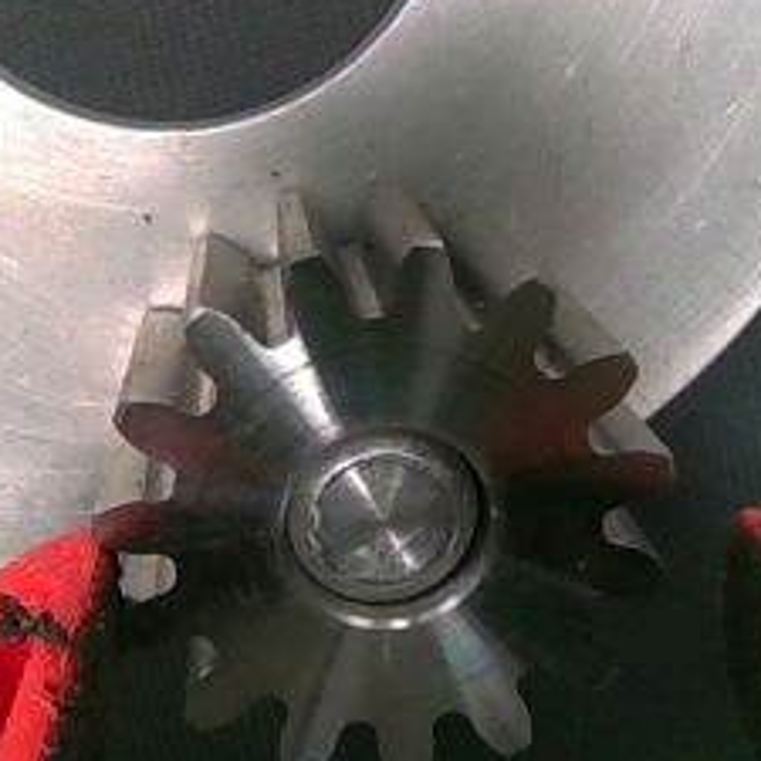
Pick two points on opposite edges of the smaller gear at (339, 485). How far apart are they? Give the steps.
Actual size ≈ 4.1 cm
Endpoints: (132, 353), (603, 653)
Size in pixels = √((603 - 132)² + (653 - 353)²) = 558 px
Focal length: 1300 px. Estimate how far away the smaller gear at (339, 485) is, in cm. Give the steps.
Depth = focal length × actual size / size in pixels = 1300 × 4.1 / 558 = 9.6 cm
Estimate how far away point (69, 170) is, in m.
0.12
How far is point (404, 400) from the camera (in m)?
0.09
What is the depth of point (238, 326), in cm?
9.3
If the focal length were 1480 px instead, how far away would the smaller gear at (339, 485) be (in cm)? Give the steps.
Depth = focal length × actual size / size in pixels = 1480 × 4.1 / 558 = 10.9 cm
